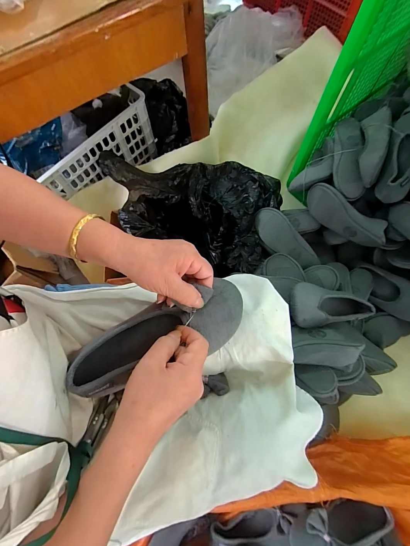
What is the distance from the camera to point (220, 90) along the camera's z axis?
101.9 cm

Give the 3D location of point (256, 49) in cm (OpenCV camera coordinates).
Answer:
(21.6, -93.0, 105.4)

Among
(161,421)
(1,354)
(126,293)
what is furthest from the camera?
(126,293)

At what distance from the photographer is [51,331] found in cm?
30.8

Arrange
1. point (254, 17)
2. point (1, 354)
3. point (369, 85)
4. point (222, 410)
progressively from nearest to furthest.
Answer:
point (1, 354) < point (222, 410) < point (369, 85) < point (254, 17)

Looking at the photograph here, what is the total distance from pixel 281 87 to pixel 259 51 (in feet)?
0.568

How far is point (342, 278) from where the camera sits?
0.698 meters

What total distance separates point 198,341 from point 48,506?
175 mm

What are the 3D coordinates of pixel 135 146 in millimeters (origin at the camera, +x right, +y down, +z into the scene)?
(-240, -439, 877)

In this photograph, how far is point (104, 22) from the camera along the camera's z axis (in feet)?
1.320

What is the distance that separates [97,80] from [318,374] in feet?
2.327

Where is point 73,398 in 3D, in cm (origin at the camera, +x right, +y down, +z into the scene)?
(-16.5, 15.7, 31.7)

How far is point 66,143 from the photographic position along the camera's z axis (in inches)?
29.74

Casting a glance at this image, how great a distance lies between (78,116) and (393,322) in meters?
1.130

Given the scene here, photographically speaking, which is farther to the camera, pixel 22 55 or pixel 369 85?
pixel 369 85

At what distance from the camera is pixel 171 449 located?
1.026 feet

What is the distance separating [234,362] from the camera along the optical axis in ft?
1.215

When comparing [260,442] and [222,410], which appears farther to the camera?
[222,410]

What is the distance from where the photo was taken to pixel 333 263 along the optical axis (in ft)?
2.383

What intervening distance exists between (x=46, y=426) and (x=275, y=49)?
5.140ft

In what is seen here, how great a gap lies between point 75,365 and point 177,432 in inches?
6.08

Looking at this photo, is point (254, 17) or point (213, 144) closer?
point (213, 144)

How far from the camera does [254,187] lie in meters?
0.739
